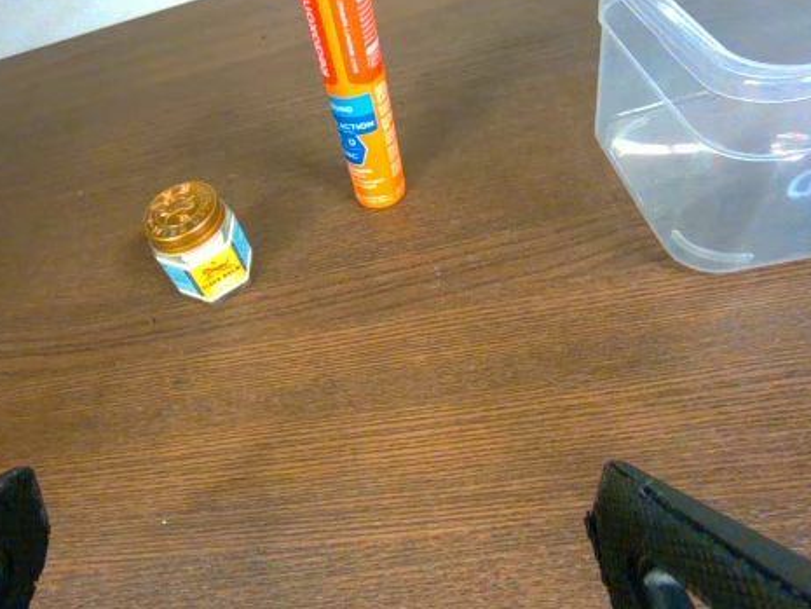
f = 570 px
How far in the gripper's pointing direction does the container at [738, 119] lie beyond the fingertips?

111 mm

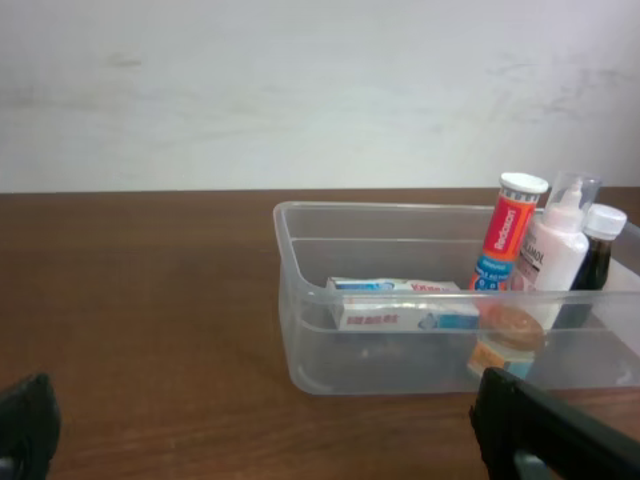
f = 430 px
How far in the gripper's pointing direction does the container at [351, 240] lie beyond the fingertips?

275 mm

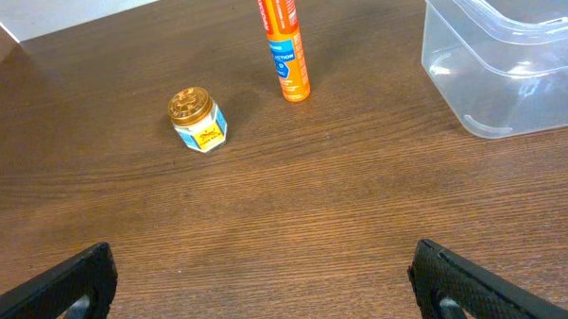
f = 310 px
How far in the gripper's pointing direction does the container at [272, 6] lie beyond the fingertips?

183 mm

